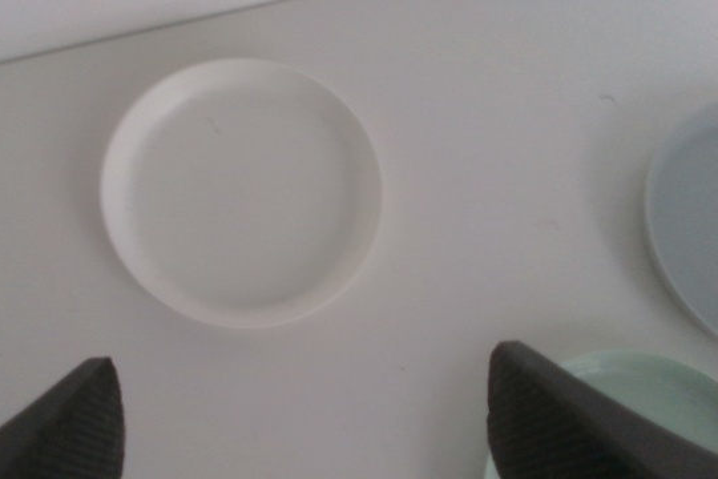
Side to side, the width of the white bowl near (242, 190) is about 19 cm.
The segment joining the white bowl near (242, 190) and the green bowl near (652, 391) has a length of 29 cm.
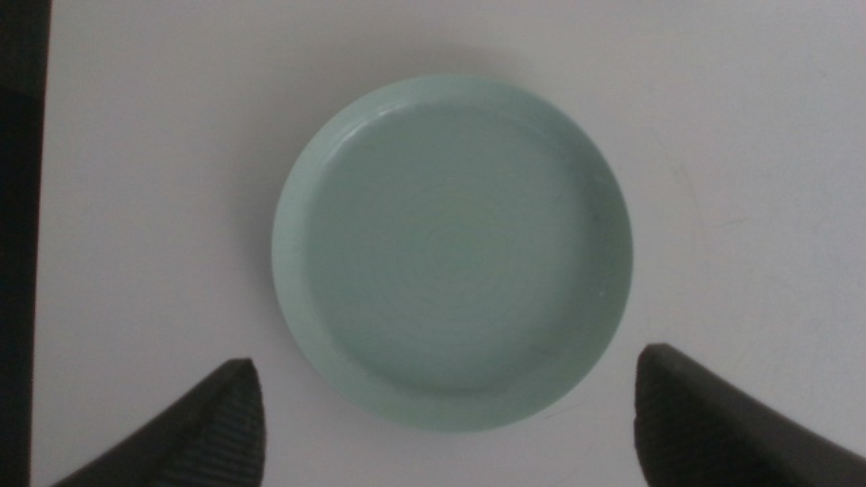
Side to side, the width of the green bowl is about 19 cm.
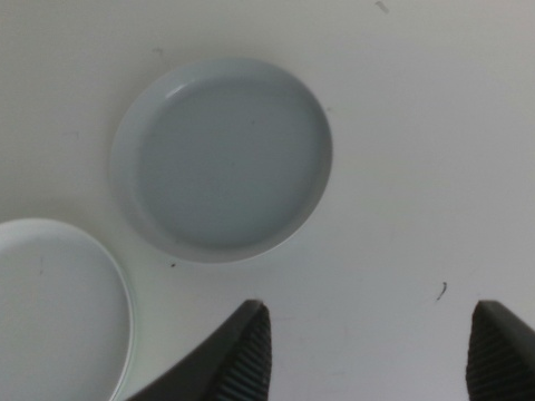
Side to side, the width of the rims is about 18 cm.
